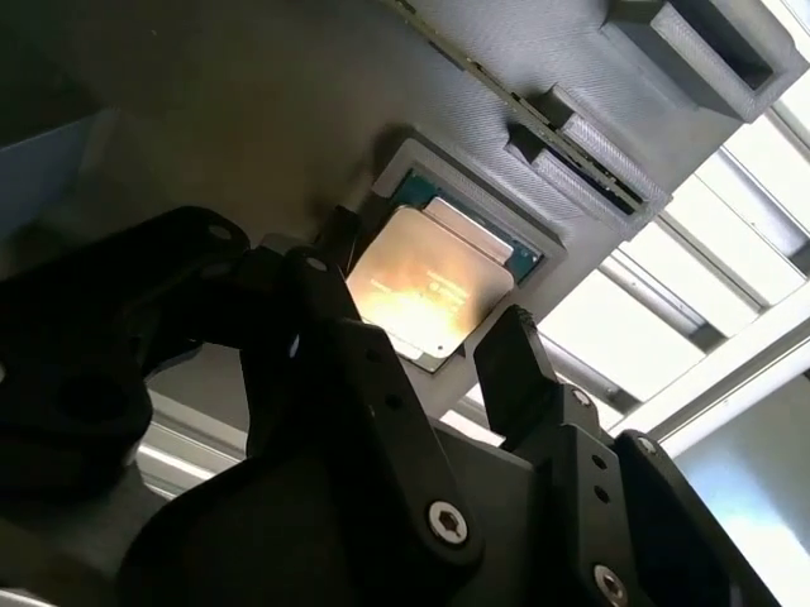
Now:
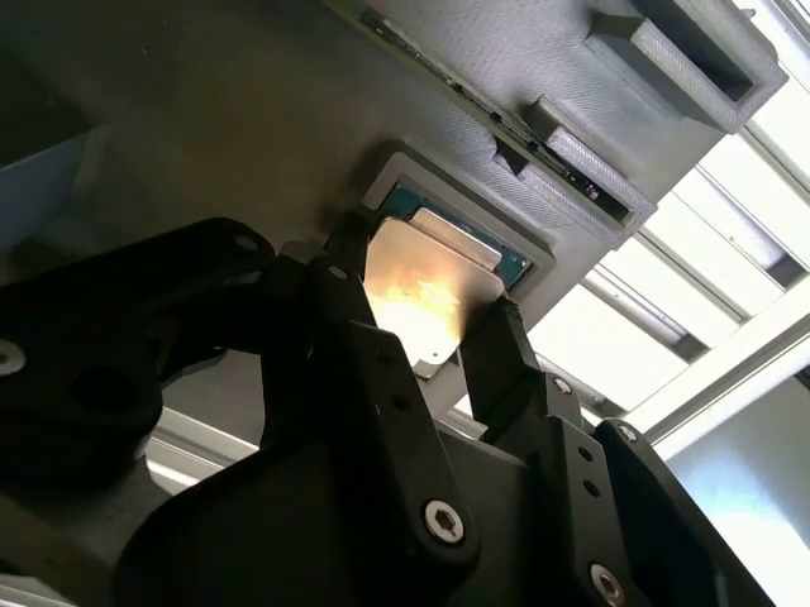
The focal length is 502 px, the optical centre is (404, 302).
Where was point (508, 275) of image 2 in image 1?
[518, 268]
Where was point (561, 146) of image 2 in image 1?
[576, 133]
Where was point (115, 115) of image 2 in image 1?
[124, 100]
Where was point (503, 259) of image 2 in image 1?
[513, 253]
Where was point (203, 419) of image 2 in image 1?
[208, 410]
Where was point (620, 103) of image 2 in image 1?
[636, 91]
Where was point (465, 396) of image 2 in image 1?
[472, 389]
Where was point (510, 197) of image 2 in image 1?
[522, 188]
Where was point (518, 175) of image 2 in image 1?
[531, 163]
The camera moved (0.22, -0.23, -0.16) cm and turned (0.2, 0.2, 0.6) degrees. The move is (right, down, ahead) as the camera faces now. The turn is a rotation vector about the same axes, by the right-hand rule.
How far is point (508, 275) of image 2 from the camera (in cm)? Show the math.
In image 1: (518, 268)
Lens distortion: small
Corrected for the turn = (518, 268) rotated by (-0.2, -0.2, -0.6) degrees = (516, 269)
Disparity in x = 516 - 508 = 8 px, too small to triangulate
Depth ≈ 15.0 cm
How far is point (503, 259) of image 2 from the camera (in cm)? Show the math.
In image 1: (513, 253)
Lens distortion: small
Corrected for the turn = (513, 253) rotated by (-0.2, -0.2, -0.6) degrees = (511, 254)
Disparity in x = 511 - 503 = 8 px, too small to triangulate
Depth ≈ 14.7 cm
